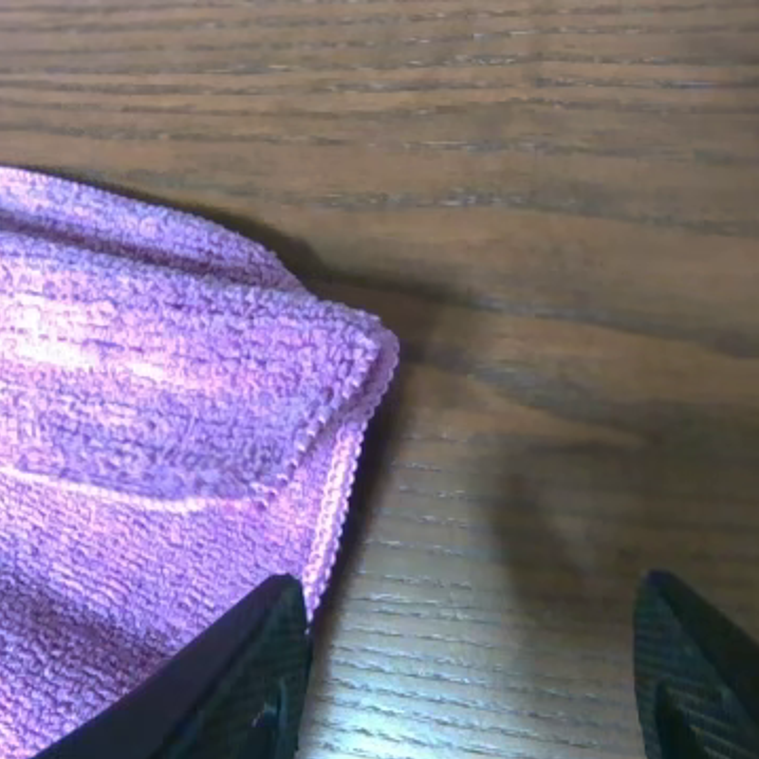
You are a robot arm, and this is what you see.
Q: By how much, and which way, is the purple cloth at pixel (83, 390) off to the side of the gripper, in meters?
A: left by 0.083
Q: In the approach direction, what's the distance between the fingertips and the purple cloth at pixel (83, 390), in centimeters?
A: 6.2
